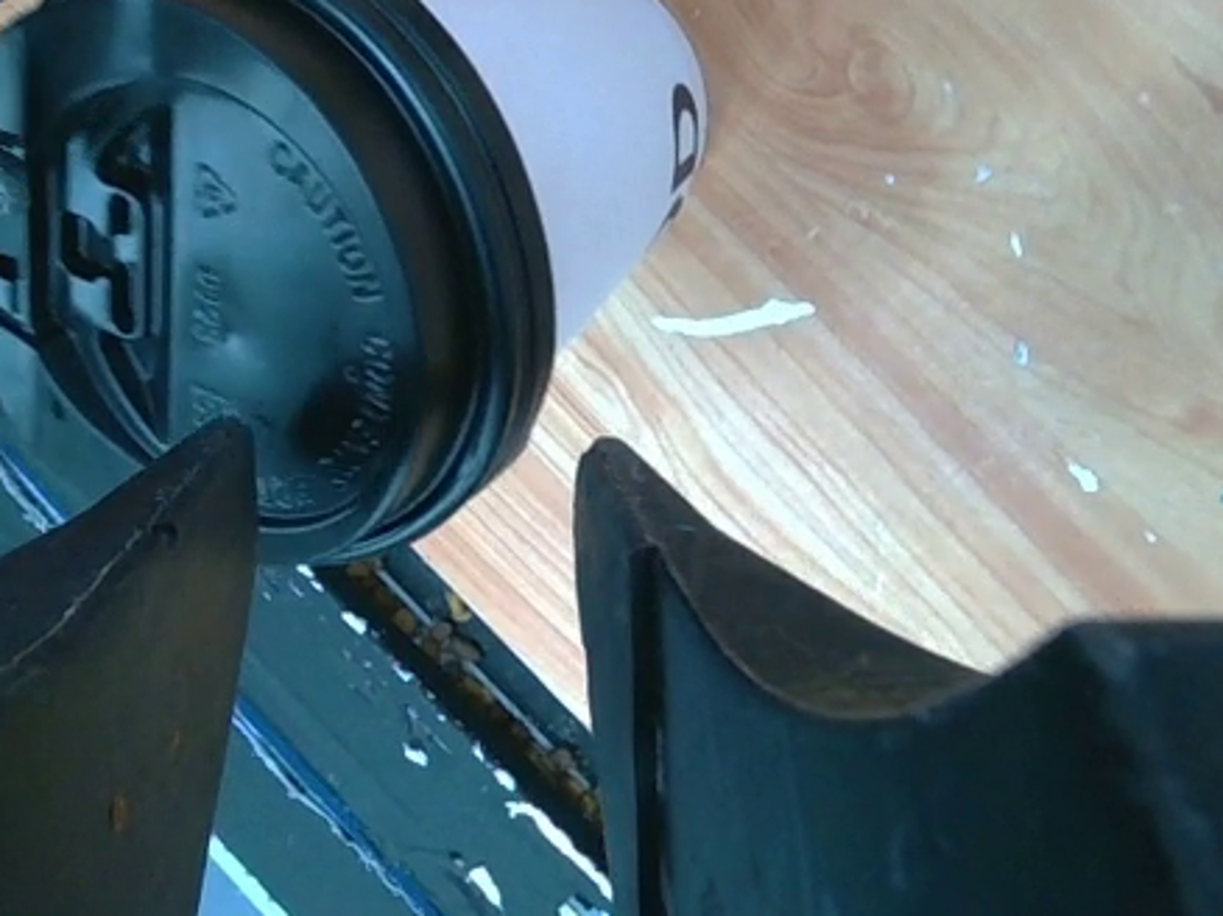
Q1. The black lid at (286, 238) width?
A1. Best guess: 7.7 cm.

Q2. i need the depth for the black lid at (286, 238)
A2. Somewhere near 14.0 cm.

